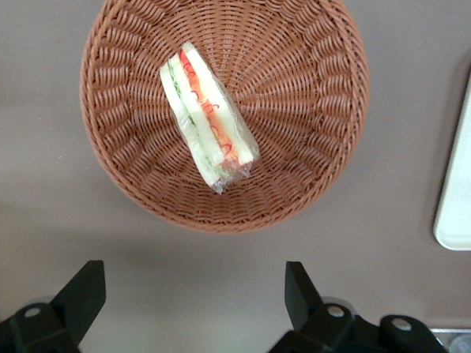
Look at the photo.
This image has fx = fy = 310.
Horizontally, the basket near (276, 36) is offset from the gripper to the right.
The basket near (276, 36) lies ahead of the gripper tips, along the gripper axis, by 194 millimetres.
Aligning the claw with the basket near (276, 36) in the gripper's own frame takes 74 millimetres right and 163 millimetres up.
